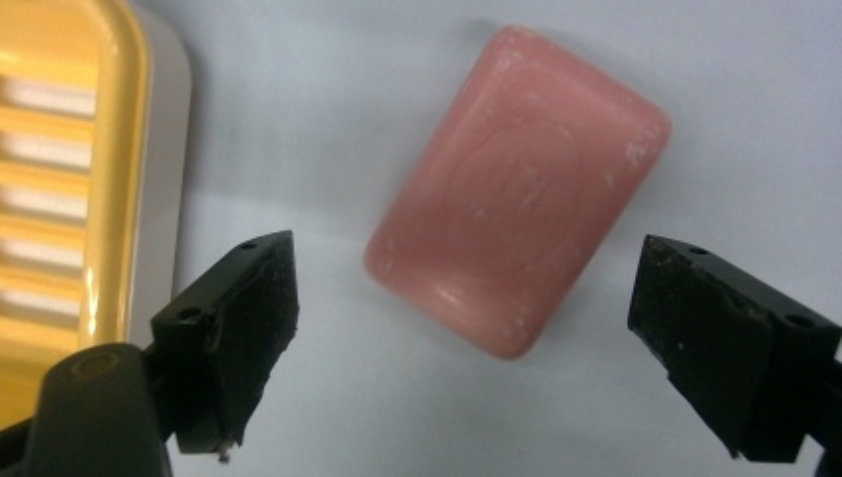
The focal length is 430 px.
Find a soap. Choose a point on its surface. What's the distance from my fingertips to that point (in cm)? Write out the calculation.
Where the fingertips would meet: at (454, 263), depth: about 11.2 cm
Soap: at (517, 189), depth: about 11.0 cm
Ahead = object depth - fingertip depth = 11.0 - 11.2 = -0.2 cm
Right of the fingertips: about 1.6 cm
Down from the fingertips: about -1.9 cm
Total distance = sqrt(ahead^2 + right^2 + down^2) = sqrt((-0.2)^2 + 1.6^2 + (-1.9)^2) = 2.5 cm
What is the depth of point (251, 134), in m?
0.143
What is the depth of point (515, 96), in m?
0.108
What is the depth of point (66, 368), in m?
0.060
